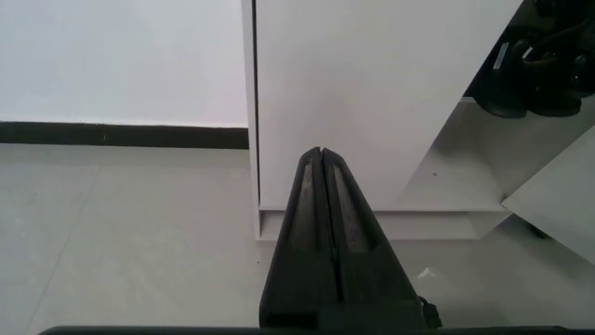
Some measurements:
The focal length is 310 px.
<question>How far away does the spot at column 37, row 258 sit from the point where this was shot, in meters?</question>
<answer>0.630 meters</answer>
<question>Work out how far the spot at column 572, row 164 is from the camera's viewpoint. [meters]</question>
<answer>0.502 meters</answer>
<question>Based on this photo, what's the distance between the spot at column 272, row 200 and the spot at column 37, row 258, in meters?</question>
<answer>0.521 meters</answer>
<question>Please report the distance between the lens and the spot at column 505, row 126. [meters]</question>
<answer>0.647 meters</answer>
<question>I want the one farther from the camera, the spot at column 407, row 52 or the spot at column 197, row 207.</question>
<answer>the spot at column 197, row 207</answer>
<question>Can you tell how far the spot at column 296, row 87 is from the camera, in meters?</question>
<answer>0.371 meters</answer>
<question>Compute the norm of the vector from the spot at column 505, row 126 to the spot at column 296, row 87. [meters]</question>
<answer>0.534 meters</answer>
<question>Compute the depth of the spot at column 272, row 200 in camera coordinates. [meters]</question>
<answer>0.552 meters</answer>
